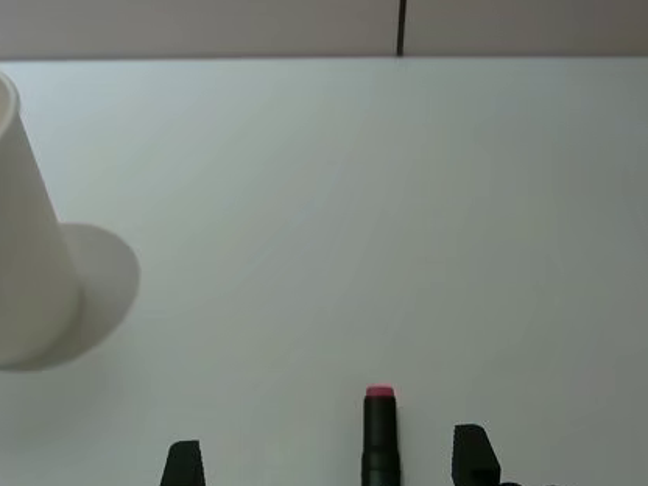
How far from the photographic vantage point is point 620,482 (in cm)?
28.4

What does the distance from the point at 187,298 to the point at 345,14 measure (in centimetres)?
23.7

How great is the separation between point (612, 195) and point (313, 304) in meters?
0.208

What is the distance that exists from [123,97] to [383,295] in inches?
9.66

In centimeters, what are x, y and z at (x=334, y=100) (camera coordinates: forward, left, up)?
(44.4, -0.7, 10.2)

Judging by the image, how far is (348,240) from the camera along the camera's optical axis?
1.246ft

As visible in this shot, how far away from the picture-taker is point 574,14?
442mm

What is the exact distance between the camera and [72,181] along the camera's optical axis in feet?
1.336

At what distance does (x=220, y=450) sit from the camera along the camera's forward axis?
0.294m

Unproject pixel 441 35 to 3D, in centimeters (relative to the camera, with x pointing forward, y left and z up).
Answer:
(45.7, -8.6, 15.2)

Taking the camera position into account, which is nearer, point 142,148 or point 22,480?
point 22,480

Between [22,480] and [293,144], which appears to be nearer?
[22,480]

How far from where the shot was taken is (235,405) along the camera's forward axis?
31.0cm

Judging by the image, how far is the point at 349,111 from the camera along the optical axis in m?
0.438

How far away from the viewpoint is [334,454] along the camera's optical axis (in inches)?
11.52

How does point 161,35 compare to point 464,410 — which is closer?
point 464,410

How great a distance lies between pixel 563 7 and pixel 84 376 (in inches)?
15.55

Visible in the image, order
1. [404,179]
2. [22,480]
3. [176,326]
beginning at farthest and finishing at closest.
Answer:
[404,179] > [176,326] > [22,480]

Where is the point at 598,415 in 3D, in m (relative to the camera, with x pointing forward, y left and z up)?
(0.304, -0.138, -0.086)

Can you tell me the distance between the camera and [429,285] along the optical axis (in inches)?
14.16

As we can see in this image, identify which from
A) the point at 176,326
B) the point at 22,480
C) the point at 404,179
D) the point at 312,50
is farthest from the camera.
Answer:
the point at 312,50

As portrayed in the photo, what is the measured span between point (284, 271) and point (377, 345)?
0.073 metres

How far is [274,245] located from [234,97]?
132mm
